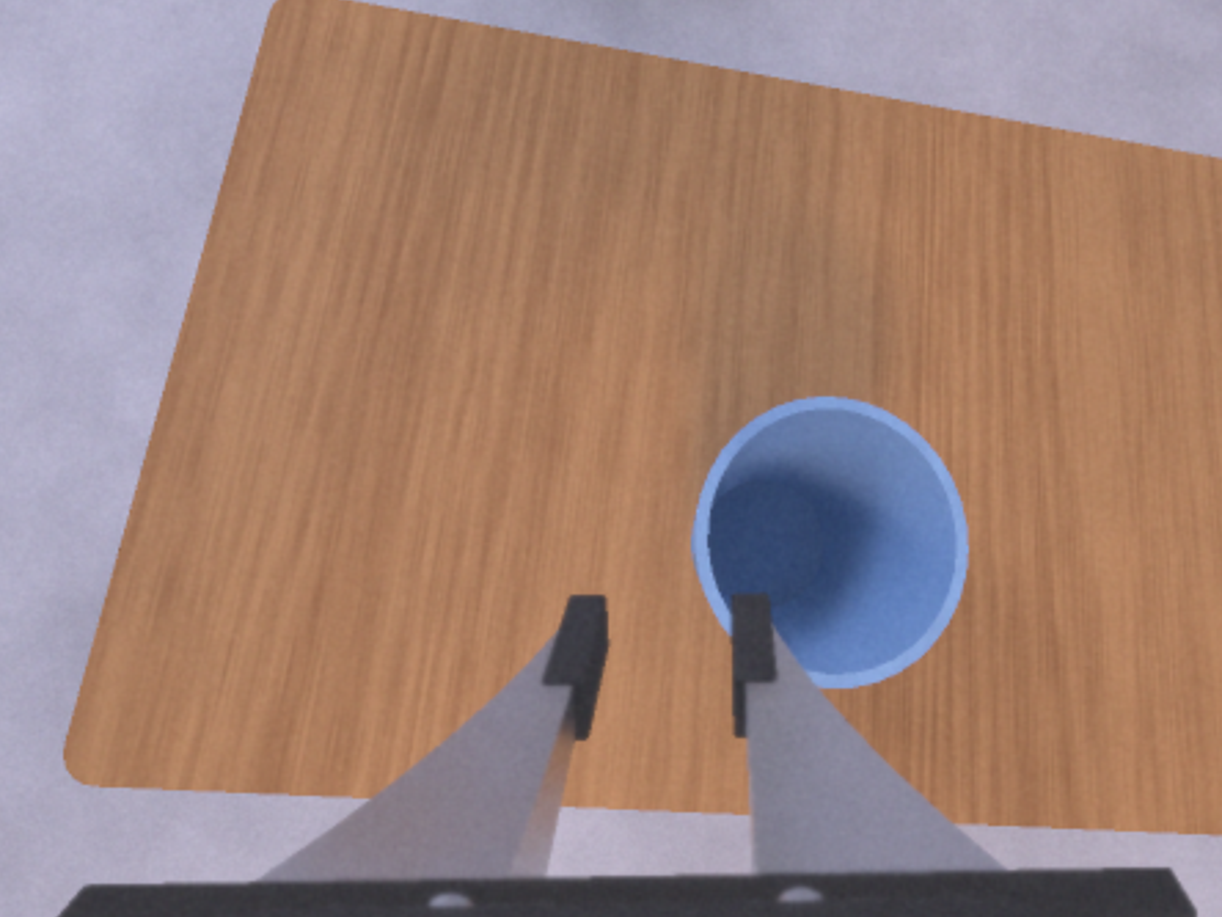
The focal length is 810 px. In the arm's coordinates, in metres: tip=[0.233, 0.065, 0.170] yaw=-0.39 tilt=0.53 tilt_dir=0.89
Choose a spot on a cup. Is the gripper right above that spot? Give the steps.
Cup: pixel (835, 538)
Where the gripper would land: (630, 593)
Gap right in the picture: about 0.064 m
Gap up in the picture: about 0.017 m
Picture right, in the arm's axes = (cos(yaw), sin(yaw)) = (cos(-0.39), sin(-0.39)) = (0.925, -0.380)
Picture up, in the arm's axes = (-sin(yaw), cos(yaw)) = (0.380, 0.925)
Move = gap right * picture right + gap up * picture up = 0.064 * (0.925, -0.380) + 0.017 * (0.380, 0.925) = (0.066, -0.009) m
New position = tip + move = (0.233, 0.065) + (0.066, -0.009) = (0.299, 0.056) m
Distance to move = sqrt(0.066^2 + (-0.009)^2) = 0.067 m
Lined up (within 0.02 m)? 0.067 >= 0.02, so no
